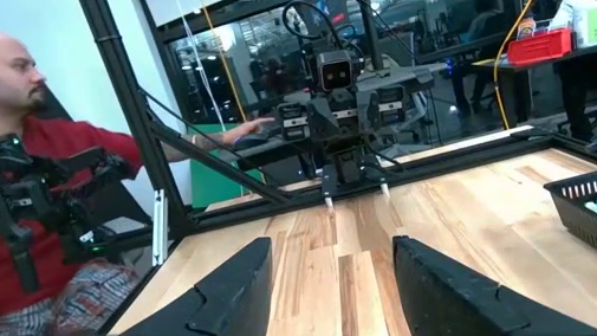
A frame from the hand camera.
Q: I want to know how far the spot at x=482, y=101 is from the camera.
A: I'd say 3287 millimetres.
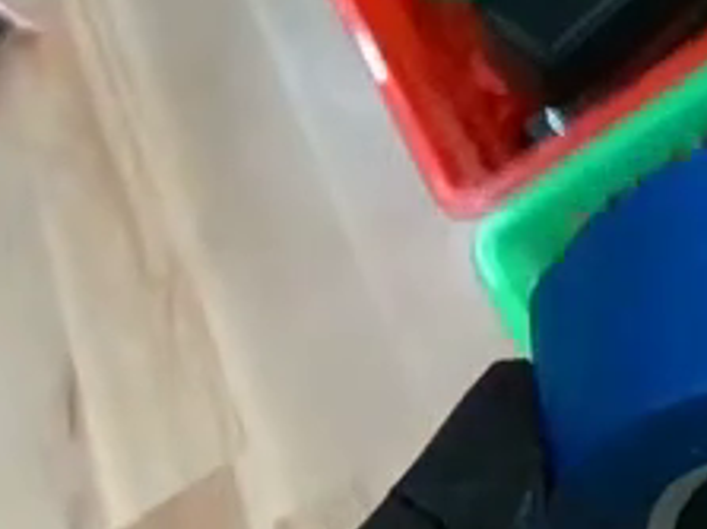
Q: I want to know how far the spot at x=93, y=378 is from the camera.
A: I'd say 305 millimetres.
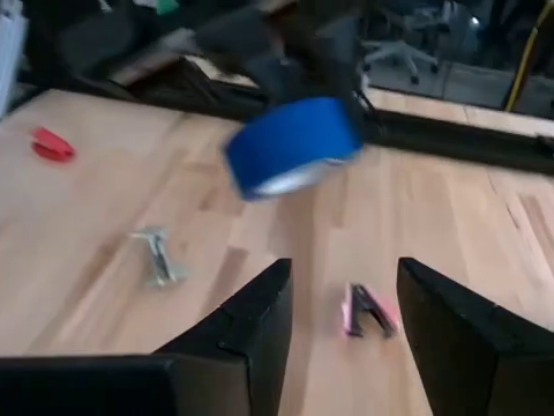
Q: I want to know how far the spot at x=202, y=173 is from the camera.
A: I'd say 423 millimetres.
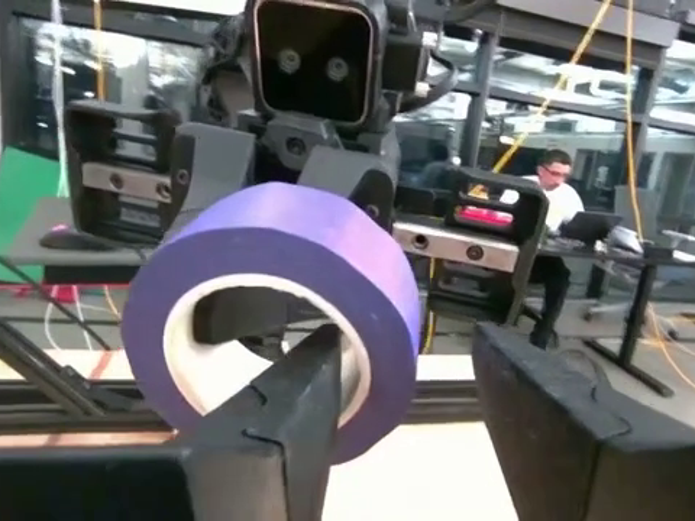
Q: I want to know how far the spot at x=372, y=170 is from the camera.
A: I'd say 152 millimetres.
